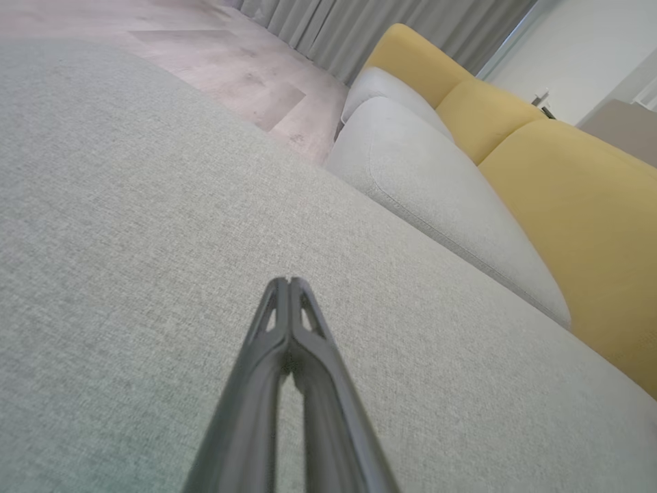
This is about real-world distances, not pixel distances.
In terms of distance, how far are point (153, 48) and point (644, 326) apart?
1777 mm

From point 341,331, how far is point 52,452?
145 mm

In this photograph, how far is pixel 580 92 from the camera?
1.81 metres

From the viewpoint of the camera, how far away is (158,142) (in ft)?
0.76

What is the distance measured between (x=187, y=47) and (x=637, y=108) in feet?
6.46

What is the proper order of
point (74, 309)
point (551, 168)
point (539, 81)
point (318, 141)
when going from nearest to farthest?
point (74, 309) < point (551, 168) < point (318, 141) < point (539, 81)

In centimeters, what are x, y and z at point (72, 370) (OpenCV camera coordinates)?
(-9.2, 4.5, 10.7)

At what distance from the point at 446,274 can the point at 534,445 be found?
6.43 inches

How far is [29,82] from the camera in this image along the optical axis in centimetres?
20.6

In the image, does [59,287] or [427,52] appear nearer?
[59,287]

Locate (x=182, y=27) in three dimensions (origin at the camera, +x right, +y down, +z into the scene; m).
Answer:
(-0.792, -1.199, 1.754)

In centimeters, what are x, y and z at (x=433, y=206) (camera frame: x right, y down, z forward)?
(19.1, -7.3, 64.6)

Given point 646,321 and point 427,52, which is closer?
point 646,321

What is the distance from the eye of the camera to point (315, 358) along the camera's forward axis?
72 millimetres

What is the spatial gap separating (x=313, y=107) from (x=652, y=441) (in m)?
2.06

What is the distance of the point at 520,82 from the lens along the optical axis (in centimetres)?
243.7

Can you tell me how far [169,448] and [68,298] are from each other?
0.07 m

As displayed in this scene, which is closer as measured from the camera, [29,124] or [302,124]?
[29,124]

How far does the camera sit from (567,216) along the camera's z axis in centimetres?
100.0

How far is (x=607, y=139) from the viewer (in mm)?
1494

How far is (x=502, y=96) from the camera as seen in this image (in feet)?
6.08

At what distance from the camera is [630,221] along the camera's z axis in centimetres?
83.4

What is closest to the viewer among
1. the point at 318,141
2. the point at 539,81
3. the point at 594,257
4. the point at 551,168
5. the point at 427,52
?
the point at 594,257
